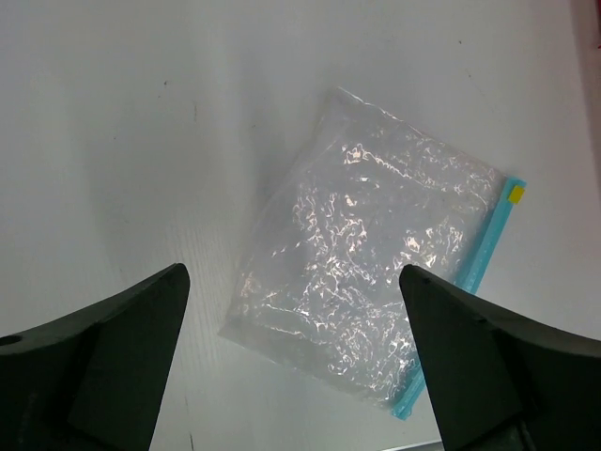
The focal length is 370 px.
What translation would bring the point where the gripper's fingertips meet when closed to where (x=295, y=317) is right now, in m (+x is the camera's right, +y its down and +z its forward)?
(-0.004, 0.055, 0.161)

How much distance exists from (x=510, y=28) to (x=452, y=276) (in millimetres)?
217

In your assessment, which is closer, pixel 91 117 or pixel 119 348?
pixel 119 348

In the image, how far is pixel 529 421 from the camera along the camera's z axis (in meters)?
0.07

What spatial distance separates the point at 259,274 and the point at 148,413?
7.69 inches

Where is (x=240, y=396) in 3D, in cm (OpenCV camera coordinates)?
(-5.2, 14.4, 31.2)

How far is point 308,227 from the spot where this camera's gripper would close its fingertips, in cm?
15.8

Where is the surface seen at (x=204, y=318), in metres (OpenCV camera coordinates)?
(-0.081, 0.075, 0.304)

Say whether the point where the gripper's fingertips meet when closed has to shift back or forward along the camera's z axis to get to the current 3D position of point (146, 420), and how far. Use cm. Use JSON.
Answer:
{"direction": "back", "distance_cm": 4.0}

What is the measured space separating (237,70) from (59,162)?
0.16 metres

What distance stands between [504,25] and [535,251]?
196 mm

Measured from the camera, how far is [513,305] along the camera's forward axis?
12.83 inches

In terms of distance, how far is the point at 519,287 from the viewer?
32.5 centimetres

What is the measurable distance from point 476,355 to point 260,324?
0.780ft

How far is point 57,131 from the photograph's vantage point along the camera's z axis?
0.932ft

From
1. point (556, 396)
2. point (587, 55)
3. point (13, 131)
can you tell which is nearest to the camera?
point (556, 396)

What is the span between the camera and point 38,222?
0.943 ft

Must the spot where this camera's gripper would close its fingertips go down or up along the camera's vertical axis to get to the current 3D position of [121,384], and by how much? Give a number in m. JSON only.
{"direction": "down", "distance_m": 0.021}

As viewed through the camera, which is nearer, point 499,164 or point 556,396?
point 556,396

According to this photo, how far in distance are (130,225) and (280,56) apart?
182 millimetres

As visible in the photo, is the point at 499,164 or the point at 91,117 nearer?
the point at 91,117

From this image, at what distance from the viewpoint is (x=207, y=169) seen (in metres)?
0.29

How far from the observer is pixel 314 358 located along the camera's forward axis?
315 mm

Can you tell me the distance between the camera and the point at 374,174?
0.31m

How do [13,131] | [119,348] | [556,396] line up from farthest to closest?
1. [13,131]
2. [119,348]
3. [556,396]

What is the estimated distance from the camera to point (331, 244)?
12.13 inches

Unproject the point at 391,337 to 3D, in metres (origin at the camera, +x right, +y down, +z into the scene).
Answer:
(0.078, 0.095, 0.319)
